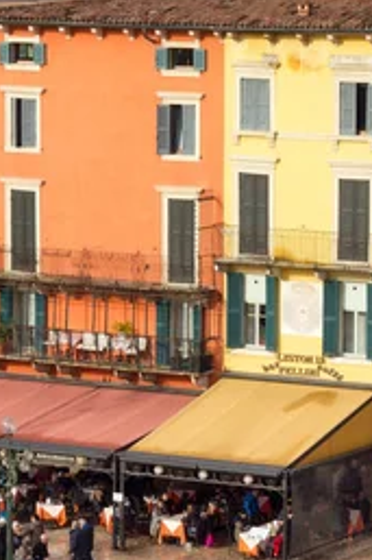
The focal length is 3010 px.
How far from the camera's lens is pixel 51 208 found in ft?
226

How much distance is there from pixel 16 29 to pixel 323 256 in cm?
982

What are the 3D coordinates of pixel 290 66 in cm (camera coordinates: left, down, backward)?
(-226, -461, -6503)

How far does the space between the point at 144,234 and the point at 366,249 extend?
19.2ft

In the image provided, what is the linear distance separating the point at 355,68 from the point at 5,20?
9350 millimetres

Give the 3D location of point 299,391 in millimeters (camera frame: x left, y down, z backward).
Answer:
(-2423, 2375, -64549)

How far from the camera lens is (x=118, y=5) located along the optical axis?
68.5 metres

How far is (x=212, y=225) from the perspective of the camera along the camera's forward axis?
6644cm

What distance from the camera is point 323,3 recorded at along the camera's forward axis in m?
65.6

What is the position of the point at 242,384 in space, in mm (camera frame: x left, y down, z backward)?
(-1227, 2263, -65375)

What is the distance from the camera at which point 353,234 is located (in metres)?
64.3

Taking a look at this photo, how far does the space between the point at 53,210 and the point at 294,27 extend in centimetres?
803

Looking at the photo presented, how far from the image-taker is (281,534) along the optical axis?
60878 millimetres

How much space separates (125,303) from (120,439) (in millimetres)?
4532

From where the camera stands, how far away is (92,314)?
6781 cm

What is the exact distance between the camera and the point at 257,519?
62473 millimetres

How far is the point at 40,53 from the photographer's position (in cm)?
6897

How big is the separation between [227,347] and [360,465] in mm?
4556
